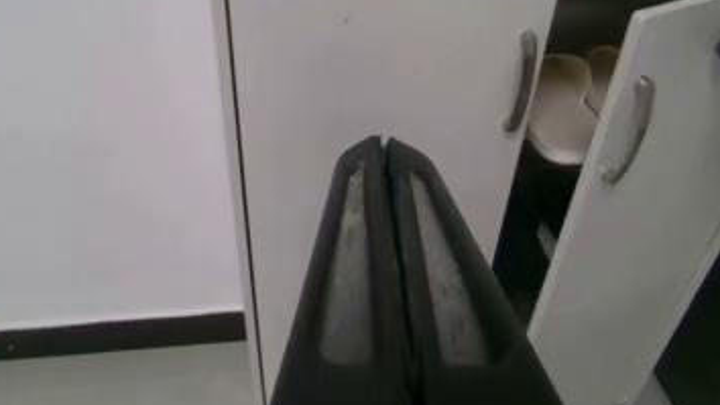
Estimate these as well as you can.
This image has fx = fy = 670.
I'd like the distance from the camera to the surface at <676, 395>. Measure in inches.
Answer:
40.0 inches
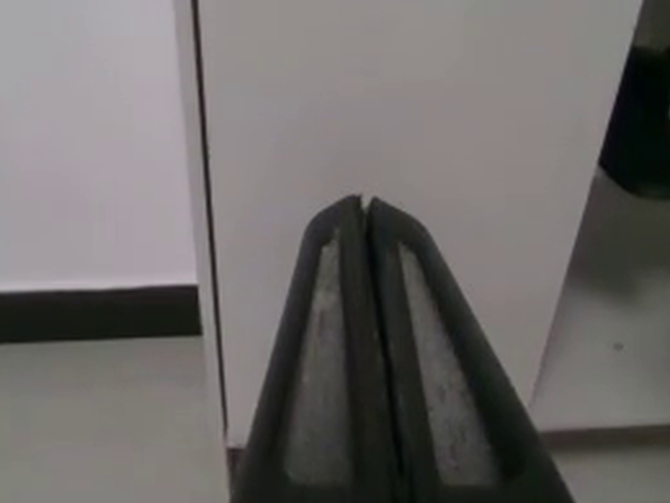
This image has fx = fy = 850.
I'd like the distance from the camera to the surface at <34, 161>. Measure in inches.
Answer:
30.2 inches
